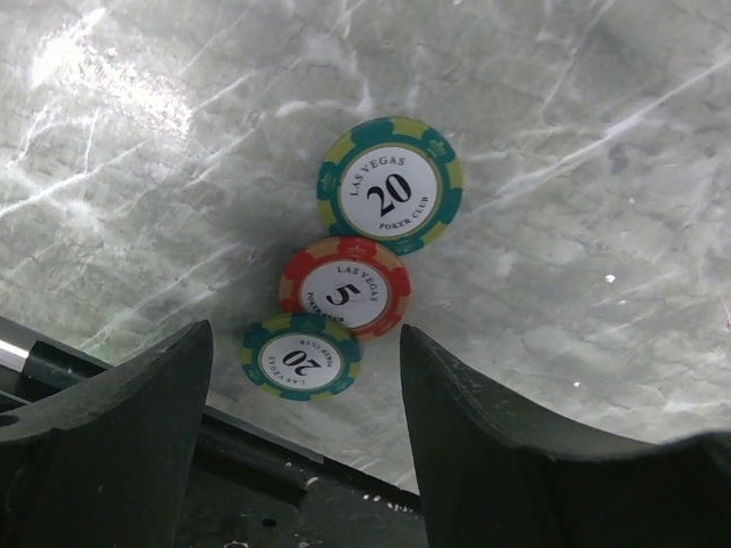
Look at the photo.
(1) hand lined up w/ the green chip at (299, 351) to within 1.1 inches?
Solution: Yes.
